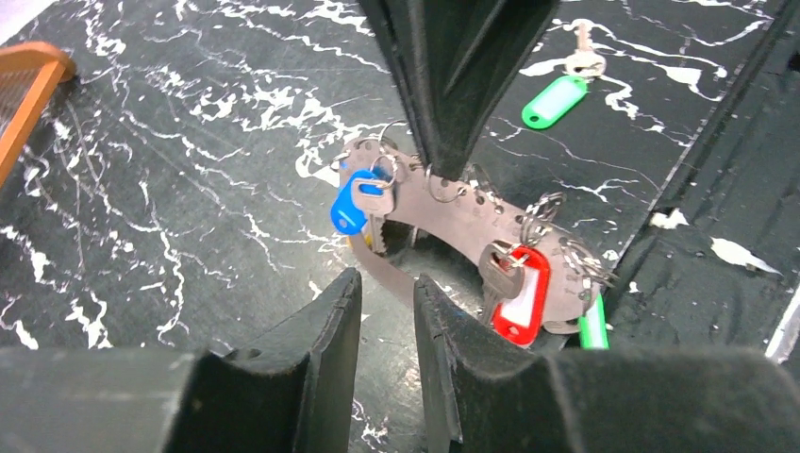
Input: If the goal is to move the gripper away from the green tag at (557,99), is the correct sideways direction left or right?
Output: Left.
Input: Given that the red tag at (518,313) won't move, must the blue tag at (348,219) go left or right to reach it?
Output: Right.
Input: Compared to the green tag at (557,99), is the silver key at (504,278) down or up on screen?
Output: Down.
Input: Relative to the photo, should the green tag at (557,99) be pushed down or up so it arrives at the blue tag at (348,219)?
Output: Down.
